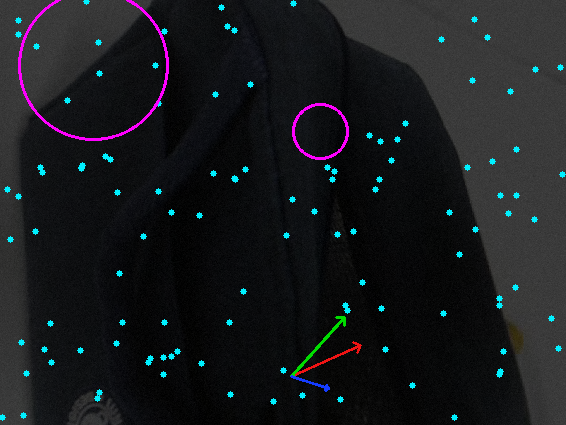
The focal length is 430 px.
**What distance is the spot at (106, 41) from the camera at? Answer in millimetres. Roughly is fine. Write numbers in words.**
Three hundred twenty-seven millimetres.

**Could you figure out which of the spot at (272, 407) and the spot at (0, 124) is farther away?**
The spot at (0, 124).

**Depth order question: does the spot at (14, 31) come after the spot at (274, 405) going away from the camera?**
Yes.

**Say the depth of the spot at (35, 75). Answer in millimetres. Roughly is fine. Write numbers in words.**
Two hundred ninety-five millimetres.

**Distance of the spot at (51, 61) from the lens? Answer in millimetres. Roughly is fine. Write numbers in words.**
Three hundred three millimetres.

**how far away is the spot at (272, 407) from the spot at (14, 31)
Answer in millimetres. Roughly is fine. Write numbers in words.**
Two hundred ninety-five millimetres.

